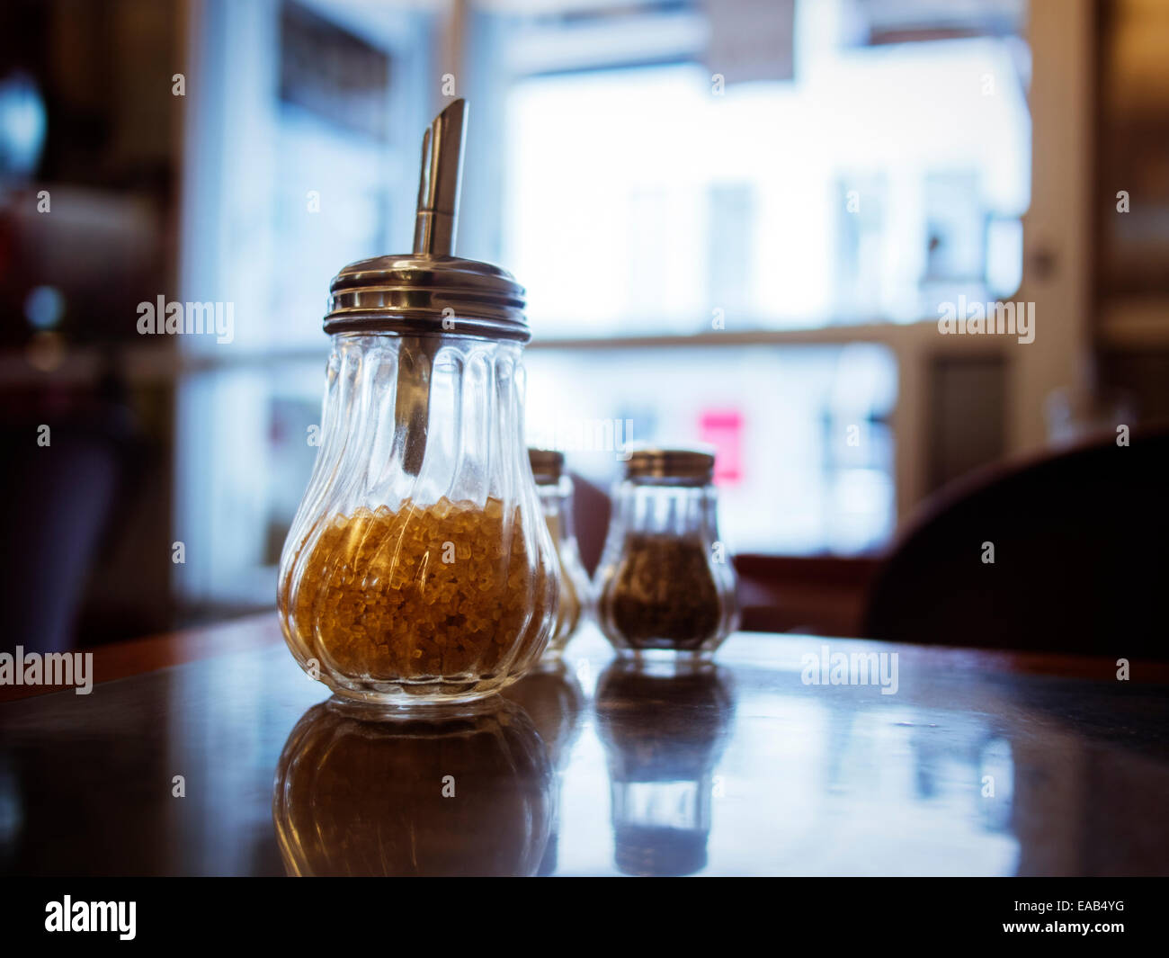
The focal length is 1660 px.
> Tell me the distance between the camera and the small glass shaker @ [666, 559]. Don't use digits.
fifty-eight centimetres
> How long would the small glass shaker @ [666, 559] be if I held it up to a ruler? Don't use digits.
seven centimetres
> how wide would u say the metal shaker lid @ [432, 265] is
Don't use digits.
five centimetres
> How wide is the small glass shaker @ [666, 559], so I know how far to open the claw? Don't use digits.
four centimetres
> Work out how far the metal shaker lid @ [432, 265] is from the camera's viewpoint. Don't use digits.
forty-seven centimetres
